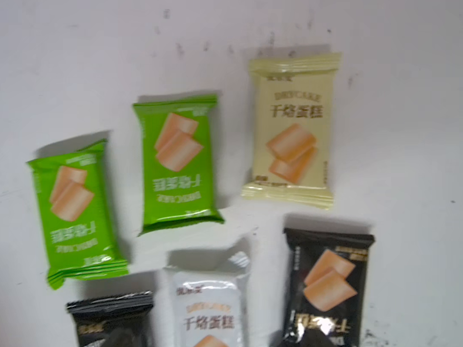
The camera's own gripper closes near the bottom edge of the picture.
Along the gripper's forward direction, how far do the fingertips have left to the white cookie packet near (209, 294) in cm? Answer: 6.4 cm
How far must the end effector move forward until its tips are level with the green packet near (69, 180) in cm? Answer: 9.9 cm
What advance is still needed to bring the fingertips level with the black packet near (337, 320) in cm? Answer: 5.4 cm
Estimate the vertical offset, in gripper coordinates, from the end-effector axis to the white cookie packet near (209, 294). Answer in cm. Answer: 4.6 cm down
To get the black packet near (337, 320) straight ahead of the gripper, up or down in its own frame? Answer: down
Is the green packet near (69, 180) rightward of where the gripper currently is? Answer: no
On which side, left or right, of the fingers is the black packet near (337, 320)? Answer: right
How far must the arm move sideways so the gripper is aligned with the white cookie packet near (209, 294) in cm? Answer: 0.3 cm left
